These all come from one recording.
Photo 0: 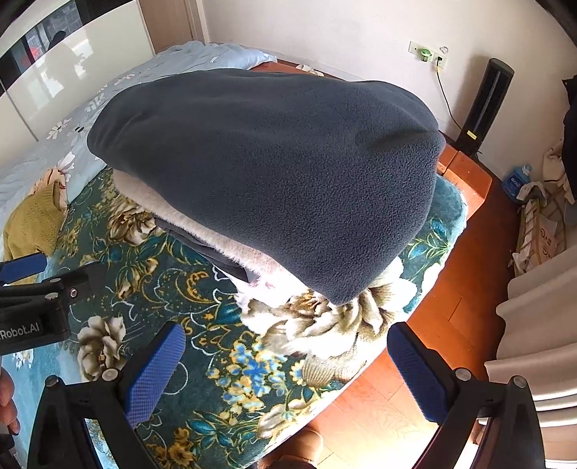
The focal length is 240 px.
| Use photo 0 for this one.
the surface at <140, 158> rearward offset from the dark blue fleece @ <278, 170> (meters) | 0.040 |
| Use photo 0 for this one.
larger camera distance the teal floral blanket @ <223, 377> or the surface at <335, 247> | teal floral blanket @ <223, 377> |
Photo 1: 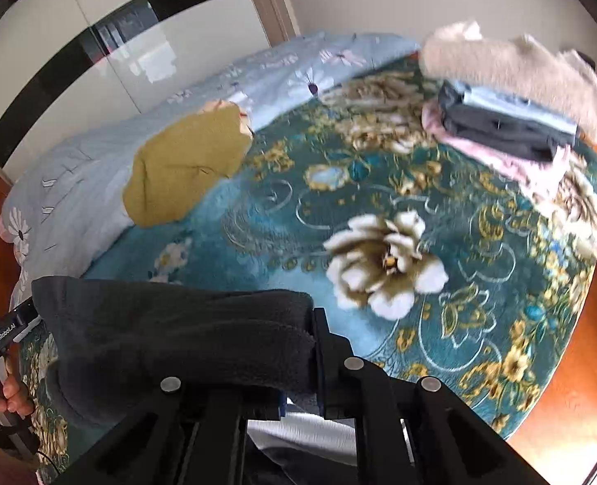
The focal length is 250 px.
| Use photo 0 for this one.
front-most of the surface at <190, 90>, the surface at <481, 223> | surface at <190, 90> |
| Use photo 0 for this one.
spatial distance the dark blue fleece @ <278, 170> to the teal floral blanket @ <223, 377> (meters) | 0.299 |
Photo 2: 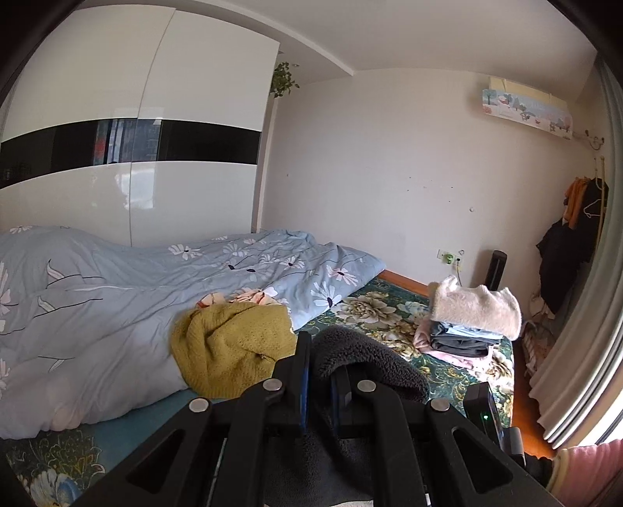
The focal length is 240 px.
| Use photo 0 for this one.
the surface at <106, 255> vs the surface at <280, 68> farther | surface at <280, 68> |
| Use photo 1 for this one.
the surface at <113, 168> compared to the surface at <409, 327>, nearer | surface at <409, 327> |
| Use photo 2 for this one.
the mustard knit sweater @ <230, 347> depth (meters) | 0.576 |
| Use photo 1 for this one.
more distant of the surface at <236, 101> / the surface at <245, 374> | surface at <236, 101> |
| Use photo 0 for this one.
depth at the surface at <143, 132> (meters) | 0.212 |
